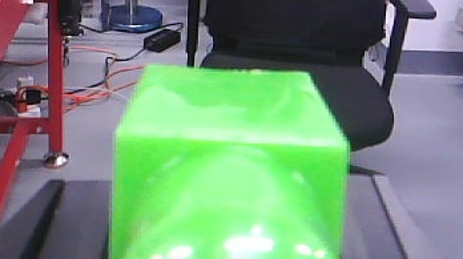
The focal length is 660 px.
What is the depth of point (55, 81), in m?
2.000
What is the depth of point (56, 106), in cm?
204.7
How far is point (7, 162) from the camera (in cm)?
187.0
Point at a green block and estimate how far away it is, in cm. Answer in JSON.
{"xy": [226, 237], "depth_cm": 7.6}
